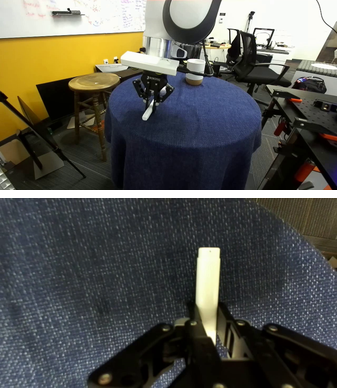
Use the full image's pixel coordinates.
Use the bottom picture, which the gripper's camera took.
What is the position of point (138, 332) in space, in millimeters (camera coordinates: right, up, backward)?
(-27, -33, -167)

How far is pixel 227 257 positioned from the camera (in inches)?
6.14

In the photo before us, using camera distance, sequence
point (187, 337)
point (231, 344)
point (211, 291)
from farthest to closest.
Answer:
point (211, 291)
point (231, 344)
point (187, 337)

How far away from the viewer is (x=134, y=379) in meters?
0.085

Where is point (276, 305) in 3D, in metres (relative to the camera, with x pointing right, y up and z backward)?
(0.094, -0.011, -0.171)

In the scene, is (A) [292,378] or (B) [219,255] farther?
(B) [219,255]

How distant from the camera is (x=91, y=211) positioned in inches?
5.51

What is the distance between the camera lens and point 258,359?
0.088 m

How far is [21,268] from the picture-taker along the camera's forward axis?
0.148 meters

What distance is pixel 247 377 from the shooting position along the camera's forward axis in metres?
0.085

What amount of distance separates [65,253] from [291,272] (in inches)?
7.25

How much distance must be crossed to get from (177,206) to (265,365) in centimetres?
11.8

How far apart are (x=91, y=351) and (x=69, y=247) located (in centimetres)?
8.9

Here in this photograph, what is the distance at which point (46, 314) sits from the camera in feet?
0.517

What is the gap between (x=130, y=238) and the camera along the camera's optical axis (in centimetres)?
14.7

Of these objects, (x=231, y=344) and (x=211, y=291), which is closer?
(x=231, y=344)

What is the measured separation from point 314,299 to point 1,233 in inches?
10.18

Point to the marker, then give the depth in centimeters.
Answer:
(207, 282), 15.0 centimeters
